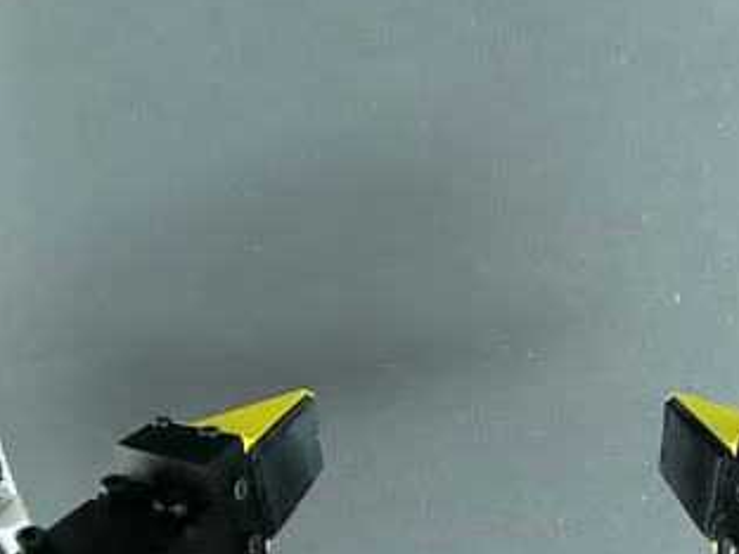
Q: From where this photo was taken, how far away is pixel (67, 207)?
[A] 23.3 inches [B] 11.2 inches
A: B
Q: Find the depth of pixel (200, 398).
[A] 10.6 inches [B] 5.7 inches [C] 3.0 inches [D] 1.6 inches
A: A
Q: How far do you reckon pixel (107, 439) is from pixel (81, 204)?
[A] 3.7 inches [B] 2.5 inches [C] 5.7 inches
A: C
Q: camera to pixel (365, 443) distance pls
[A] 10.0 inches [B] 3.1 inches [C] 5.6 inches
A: A
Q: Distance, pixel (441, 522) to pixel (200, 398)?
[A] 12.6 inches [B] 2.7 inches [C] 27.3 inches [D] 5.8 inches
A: D
